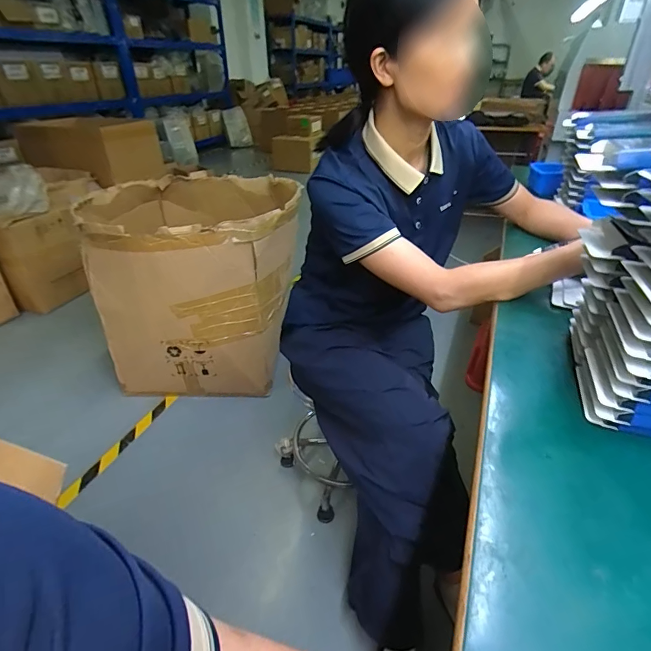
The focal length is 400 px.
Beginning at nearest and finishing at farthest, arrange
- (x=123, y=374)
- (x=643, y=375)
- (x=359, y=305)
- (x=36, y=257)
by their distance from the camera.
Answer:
(x=643, y=375) < (x=359, y=305) < (x=123, y=374) < (x=36, y=257)

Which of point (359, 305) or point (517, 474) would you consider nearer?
point (517, 474)

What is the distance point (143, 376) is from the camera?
1.40 metres

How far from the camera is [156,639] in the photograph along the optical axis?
0.17 metres

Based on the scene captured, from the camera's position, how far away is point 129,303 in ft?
4.07

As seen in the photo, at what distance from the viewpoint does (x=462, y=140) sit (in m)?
0.78

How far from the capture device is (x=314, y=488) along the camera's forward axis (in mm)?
1139

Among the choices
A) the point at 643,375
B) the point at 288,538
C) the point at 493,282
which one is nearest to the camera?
the point at 643,375

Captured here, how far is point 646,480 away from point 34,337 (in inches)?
81.14

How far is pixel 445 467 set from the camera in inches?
27.59

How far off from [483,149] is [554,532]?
27.89 inches

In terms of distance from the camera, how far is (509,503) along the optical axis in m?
0.35

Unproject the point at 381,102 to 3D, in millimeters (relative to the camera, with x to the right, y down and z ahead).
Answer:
(92, -369, 668)

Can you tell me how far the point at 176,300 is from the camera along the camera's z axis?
1216 millimetres

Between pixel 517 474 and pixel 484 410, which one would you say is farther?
pixel 484 410

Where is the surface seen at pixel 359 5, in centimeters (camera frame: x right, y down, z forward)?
(5.0, -46.7, 59.0)

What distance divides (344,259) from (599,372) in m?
0.43

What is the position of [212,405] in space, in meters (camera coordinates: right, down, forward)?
(-0.401, 0.285, 1.431)

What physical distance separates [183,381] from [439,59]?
120.8 cm

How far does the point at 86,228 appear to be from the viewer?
113.8cm

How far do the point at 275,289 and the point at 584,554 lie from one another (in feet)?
3.82

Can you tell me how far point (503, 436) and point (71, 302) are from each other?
2093 millimetres

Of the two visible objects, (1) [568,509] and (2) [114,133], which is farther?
(2) [114,133]
